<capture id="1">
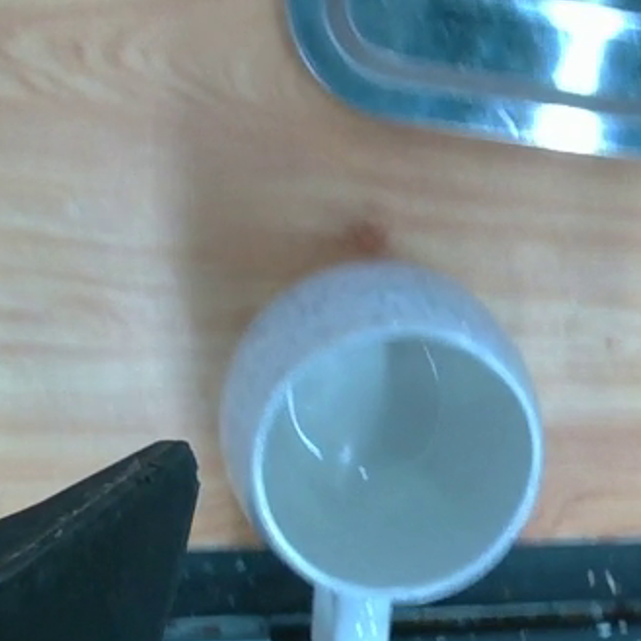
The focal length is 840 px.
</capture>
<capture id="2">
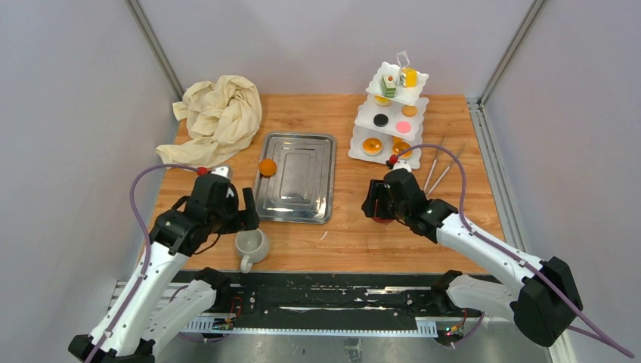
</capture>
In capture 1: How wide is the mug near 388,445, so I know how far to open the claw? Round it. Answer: 8 cm
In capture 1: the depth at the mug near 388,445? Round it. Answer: 30 cm
